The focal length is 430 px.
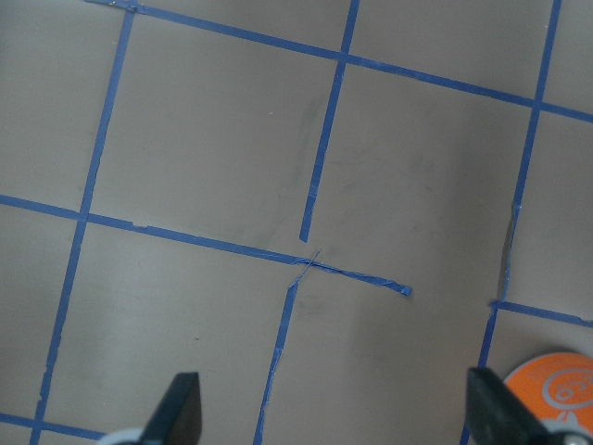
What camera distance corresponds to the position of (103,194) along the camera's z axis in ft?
1.55

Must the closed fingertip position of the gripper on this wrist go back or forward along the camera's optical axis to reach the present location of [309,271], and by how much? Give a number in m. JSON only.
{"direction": "forward", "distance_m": 0.327}

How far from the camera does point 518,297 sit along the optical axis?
1.649ft

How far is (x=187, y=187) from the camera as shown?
1.573 feet

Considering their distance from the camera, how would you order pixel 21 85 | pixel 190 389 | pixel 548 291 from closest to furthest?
pixel 190 389
pixel 21 85
pixel 548 291

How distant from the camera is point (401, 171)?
1.622 ft

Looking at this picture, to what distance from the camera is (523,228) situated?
1.650ft

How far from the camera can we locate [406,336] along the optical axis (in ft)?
1.62

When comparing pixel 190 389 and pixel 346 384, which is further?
pixel 346 384

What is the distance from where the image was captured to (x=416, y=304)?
19.50 inches

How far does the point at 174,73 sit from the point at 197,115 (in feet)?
0.17

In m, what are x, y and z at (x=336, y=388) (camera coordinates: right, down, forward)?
(0.044, 0.187, 0.489)

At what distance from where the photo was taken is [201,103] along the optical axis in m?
0.48

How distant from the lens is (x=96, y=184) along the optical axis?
474 mm

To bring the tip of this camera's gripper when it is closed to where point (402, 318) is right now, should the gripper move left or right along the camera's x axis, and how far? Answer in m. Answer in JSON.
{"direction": "right", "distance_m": 0.108}

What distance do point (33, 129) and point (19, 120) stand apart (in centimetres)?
1.8

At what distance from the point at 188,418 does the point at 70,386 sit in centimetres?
42.1

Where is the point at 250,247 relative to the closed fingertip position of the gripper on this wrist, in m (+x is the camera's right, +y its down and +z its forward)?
(-0.065, -0.032, 0.323)

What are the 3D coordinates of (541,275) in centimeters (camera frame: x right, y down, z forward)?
(28.7, 6.1, 50.4)

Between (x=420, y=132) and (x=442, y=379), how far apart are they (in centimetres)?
28.7

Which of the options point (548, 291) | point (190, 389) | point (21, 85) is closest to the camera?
point (190, 389)

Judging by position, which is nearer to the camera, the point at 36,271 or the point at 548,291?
the point at 36,271

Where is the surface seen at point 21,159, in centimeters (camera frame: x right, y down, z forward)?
(-30.2, -7.0, 46.9)

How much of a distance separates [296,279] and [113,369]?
0.23 m

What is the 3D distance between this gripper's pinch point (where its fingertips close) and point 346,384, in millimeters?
355

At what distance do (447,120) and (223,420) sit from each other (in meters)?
0.42
